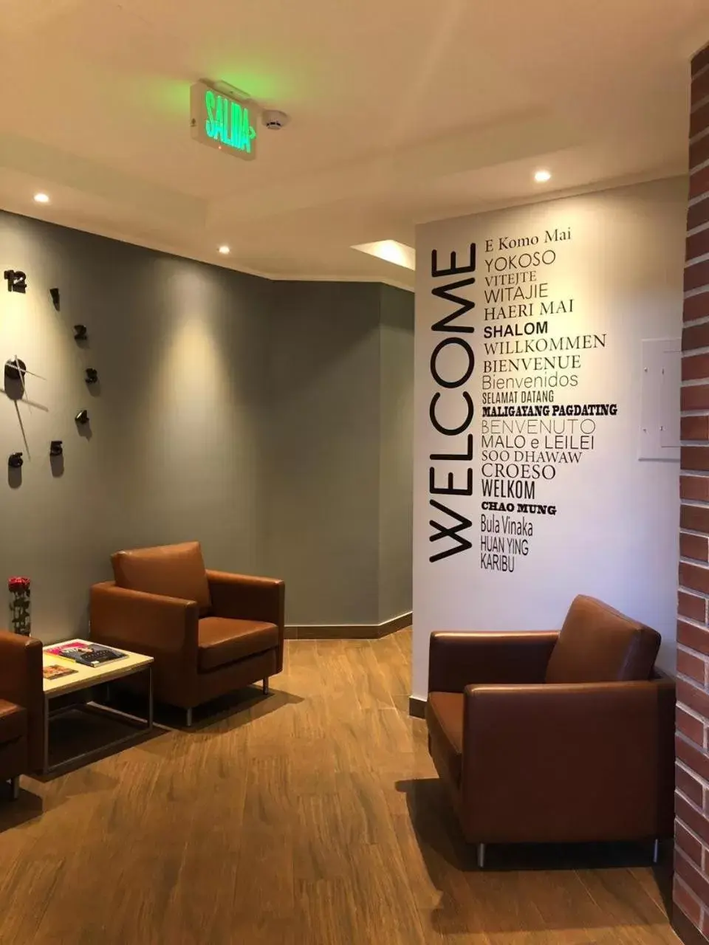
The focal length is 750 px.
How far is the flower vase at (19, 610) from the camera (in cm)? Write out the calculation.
Endpoints: (19, 576), (20, 635)
True span ≈ 29.5 cm
Span in the image = √((20 - 19)² + (635 - 576)²) = 59 px
Depth = focal length × true span / span in the image = 750 × 29.5 / 59 = 375.0 cm
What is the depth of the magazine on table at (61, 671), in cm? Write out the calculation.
Endpoints: (44, 678), (76, 669)
True span ≈ 15.4 cm
Span in the image = √((76 - 44)² + (678 - 669)²) = 33 px
Depth = focal length × true span / span in the image = 750 × 15.4 / 33 = 350.0 cm
